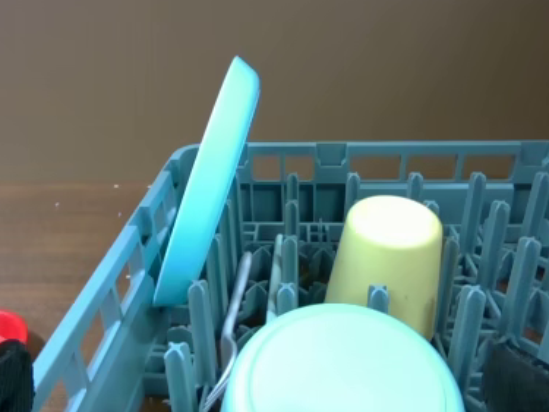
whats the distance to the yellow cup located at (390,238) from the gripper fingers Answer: 195 mm.
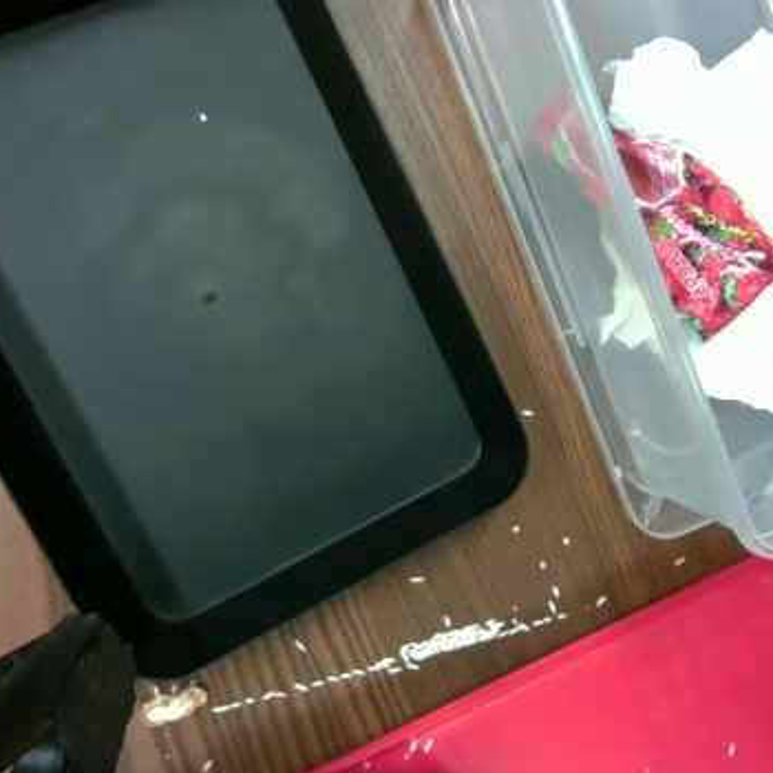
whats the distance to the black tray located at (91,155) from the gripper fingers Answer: 290 mm.
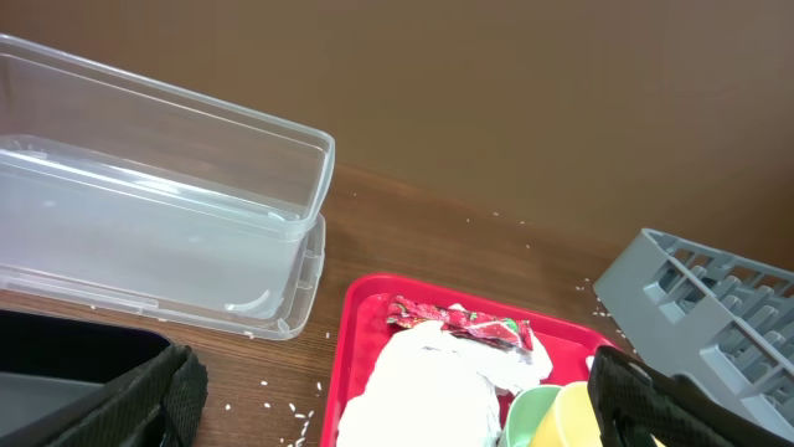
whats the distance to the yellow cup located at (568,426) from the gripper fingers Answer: 167 mm.
